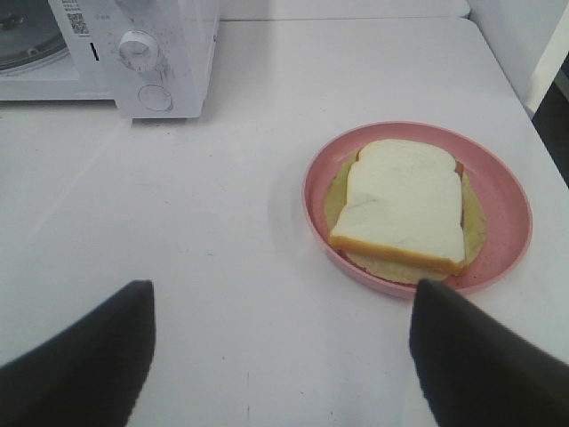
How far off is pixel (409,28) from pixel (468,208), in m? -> Approximately 0.369 m
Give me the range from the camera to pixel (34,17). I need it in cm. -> Approximately 57.9 cm
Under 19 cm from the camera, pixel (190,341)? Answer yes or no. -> No
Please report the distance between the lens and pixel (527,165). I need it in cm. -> Approximately 49.5 cm
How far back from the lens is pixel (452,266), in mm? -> Approximately 358 mm
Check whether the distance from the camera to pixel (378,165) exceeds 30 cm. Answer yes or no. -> Yes
